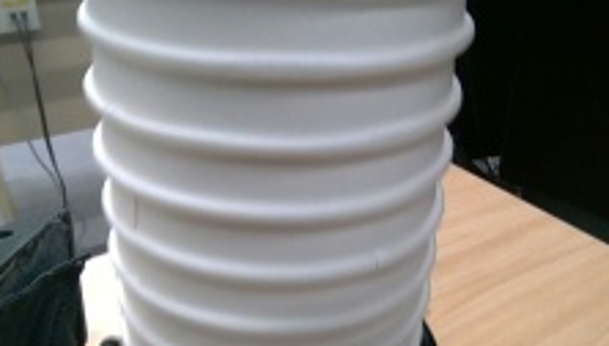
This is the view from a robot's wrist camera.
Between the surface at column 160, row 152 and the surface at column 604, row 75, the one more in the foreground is the surface at column 160, row 152.
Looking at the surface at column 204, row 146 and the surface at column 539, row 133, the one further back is the surface at column 539, row 133.
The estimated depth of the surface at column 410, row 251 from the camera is 13.3cm.
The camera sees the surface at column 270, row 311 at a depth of 12.7cm.
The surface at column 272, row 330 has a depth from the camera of 12.7cm.
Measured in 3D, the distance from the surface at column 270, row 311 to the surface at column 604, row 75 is 124.2cm.
